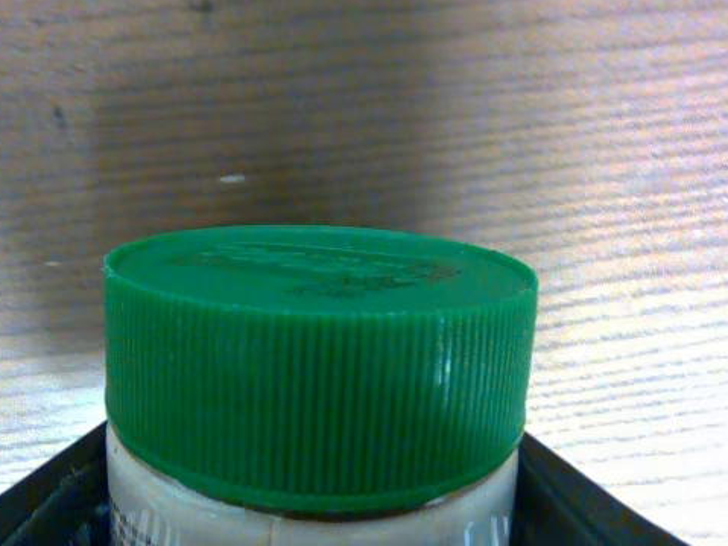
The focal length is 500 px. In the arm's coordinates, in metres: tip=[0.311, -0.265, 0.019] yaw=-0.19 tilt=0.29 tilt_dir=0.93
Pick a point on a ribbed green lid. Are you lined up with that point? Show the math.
Ribbed green lid: at (318, 346)
Where the gripper would land: (279, 391)
Gap right in the picture ≈ -0.001 m
Gap up in the picture ≈ 0.032 m
Picture right, in the arm's axes = (cos(yaw), sin(yaw)) = (cos(-0.19), sin(-0.19)) = (0.982, -0.189)
Picture up, in the arm's axes = (-sin(yaw), cos(yaw)) = (0.189, 0.982)
Move = gap right × picture right + gap up × picture up = -0.001 × (0.982, -0.189) + 0.032 × (0.189, 0.982) = (0.005, 0.032) m
Target = tip + move = (0.311, -0.265) + (0.005, 0.032) = (0.316, -0.233) m
Length of the move = √(0.005² + 0.032²) = 0.032 m
Lined up (within 0.02 m)? 0.032 ≥ 0.02, so no
